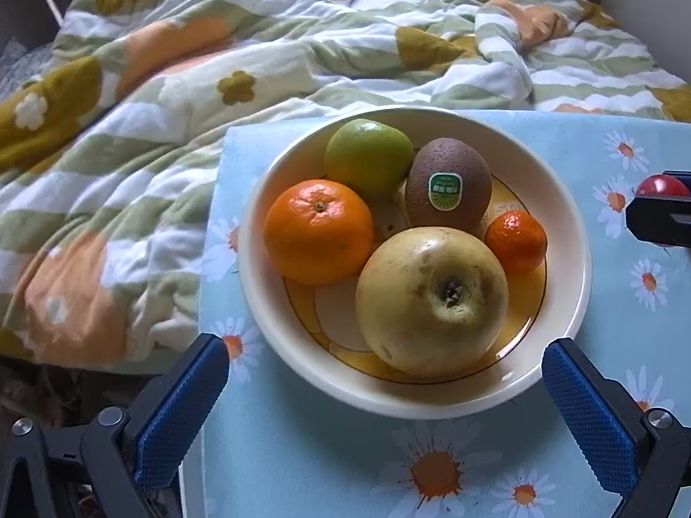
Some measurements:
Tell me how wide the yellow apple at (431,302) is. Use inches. The yellow apple at (431,302): about 2.7 in.
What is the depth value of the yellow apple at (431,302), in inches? Its depth is about 5.7 in.
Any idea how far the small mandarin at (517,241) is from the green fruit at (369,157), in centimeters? Roughly 9.4 cm.
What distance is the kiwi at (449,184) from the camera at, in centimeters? Looks like 19.6 cm.
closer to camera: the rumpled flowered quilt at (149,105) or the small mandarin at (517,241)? Should be the small mandarin.
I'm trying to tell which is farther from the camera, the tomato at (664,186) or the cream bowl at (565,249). The cream bowl, it's more distant.
